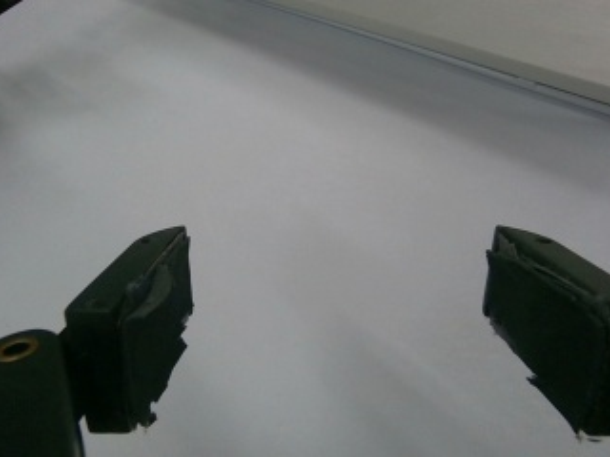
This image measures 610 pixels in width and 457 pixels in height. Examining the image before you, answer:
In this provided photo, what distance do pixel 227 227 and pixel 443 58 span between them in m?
0.161

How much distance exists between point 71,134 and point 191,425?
234mm

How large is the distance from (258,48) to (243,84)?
3.9 cm

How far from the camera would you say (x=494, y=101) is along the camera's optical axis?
0.223 metres

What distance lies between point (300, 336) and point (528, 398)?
0.090 metres

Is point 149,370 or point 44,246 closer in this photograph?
point 149,370

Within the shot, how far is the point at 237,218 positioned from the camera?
224 mm

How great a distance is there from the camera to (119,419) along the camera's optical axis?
6.9 centimetres

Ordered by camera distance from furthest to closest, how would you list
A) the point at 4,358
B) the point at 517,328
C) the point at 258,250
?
the point at 258,250 → the point at 517,328 → the point at 4,358

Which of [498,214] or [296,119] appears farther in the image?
[296,119]

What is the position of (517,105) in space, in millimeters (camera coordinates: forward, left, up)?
(217, -112, 65)

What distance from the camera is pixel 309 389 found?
6.63 inches

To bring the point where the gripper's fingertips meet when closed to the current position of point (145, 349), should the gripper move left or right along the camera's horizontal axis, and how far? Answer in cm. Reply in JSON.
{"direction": "left", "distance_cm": 3.6}

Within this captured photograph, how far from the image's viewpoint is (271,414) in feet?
0.547

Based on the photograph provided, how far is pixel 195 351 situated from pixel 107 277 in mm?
123

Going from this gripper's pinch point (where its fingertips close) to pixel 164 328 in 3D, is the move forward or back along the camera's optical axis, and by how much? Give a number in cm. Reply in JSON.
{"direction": "back", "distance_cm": 3.2}

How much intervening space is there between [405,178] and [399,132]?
32 mm

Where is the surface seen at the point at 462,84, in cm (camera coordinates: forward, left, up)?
(23.5, -8.9, 8.2)

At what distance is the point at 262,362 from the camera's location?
0.179 meters

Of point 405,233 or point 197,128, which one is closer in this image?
point 405,233

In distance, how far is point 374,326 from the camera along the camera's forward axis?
176 millimetres

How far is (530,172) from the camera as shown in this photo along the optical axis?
0.196 m

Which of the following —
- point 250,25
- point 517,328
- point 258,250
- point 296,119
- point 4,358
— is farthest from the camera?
point 250,25

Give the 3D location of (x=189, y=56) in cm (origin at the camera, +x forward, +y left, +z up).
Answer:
(31.7, 8.9, 13.3)

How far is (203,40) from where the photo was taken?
0.324m

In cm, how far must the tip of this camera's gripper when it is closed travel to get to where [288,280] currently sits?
8.7

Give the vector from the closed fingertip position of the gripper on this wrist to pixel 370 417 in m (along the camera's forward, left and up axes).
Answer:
(0.045, -0.017, -0.064)
